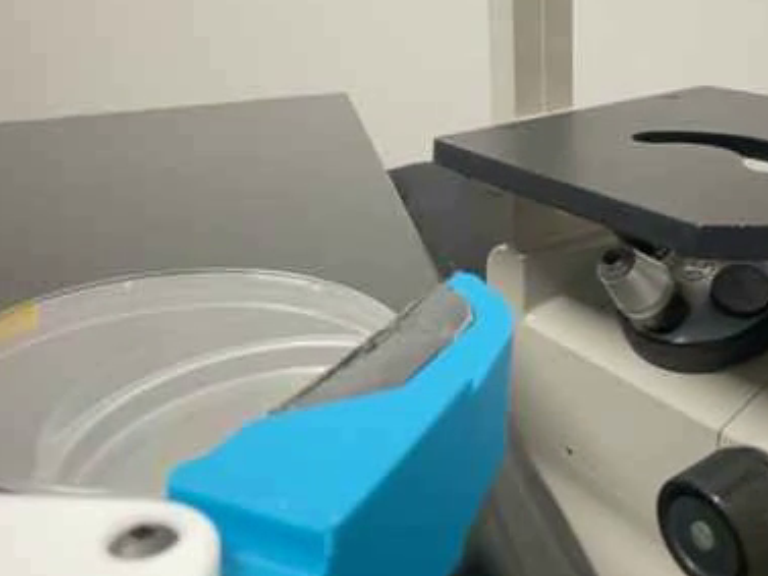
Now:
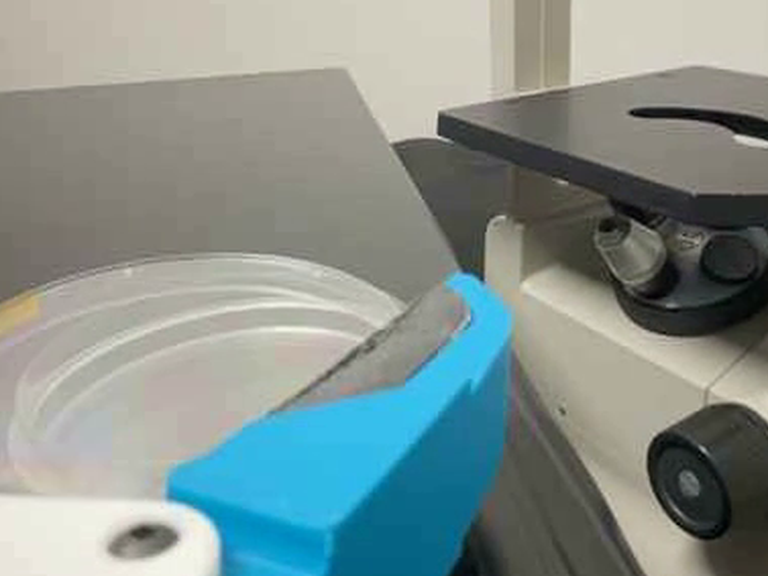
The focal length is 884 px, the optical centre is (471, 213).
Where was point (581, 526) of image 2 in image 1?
out of view
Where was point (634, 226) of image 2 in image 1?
[639, 258]
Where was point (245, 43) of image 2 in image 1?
[248, 70]
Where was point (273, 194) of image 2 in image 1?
[262, 227]
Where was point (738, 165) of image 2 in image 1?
[748, 194]
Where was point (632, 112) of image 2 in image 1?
[636, 137]
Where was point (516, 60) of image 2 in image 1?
[516, 83]
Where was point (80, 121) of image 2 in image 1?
[72, 152]
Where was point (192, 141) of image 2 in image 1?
[183, 172]
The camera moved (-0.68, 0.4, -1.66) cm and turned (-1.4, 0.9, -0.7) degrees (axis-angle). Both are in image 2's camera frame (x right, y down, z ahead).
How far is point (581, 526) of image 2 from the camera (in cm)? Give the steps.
Same point in image 1: out of view, so can't triangulate
Estimated depth ≈ 16.8 cm
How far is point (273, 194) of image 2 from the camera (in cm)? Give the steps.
Same point in image 1: (262, 227)
Lens distortion: small
Corrected for the turn = (262, 227) rotated by (1.4, -0.9, 0.7) degrees = (247, 203)
Shift in x = 247 − 273 = -26 px
Pixels from centre = 247 − 471 = -224 px
Depth = (focal length × move right − pixels from centre × move ahead) ÷ shift = (884 × (-0.68) − (-224) × (-1.66)) ÷ (-26) = (-601.12 − 371.84) ÷ (-26) = -972.96 ÷ (-26) = 37.4 cm
